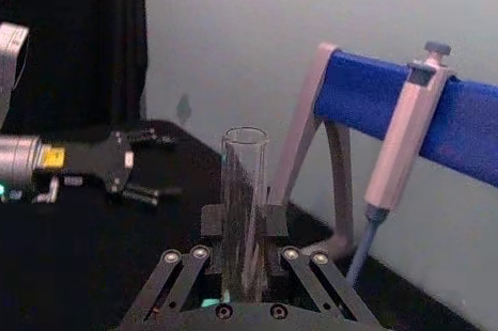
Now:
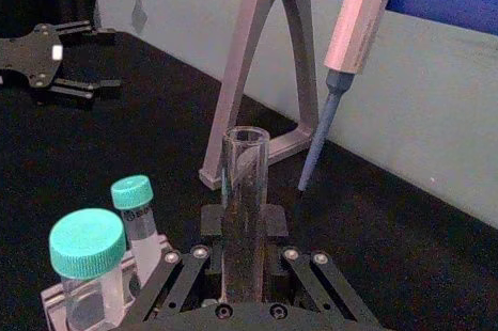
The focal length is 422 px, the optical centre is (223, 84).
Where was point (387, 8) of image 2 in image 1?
[419, 154]
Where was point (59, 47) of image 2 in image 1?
[130, 154]
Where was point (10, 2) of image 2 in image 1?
[68, 87]
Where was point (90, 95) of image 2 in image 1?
[155, 201]
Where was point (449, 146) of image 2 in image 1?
[479, 272]
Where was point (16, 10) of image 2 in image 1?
[73, 93]
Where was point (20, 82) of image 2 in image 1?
[97, 185]
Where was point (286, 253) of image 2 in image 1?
on the gripper
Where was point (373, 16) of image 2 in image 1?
[407, 163]
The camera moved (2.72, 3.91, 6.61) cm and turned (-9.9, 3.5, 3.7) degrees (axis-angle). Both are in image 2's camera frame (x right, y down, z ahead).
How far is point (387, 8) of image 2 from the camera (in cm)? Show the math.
In image 1: (419, 154)
Lens distortion: small
Without the rotation = (419, 154) rotated by (9.9, -3.5, -3.7) degrees = (388, 68)
Parallax in y = 68 - 8 = 60 px
Pixels from centre = 68 - 84 = -16 px
Depth = (focal length * move down - pixels from centre * move ahead) / parallax = (422 * 3.91 - (-16) * 6.61) / 60 = (1650.02 - (-105.76)) / 60 = 1755.78 / 60 = 29.3 cm
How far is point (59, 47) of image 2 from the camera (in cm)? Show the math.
In image 1: (130, 154)
Lens distortion: small
Without the rotation = (130, 154) rotated by (9.9, -3.5, -3.7) degrees = (107, 88)
Parallax in x = 107 - 59 = 48 px
Pixels from centre = 107 - 223 = -116 px
Depth = (focal length * move right - pixels from centre * move ahead) / parallax = (422 * 2.72 - (-116) * 6.61) / 48 = (1147.84 - (-766.76)) / 48 = 1914.6 / 48 = 39.9 cm
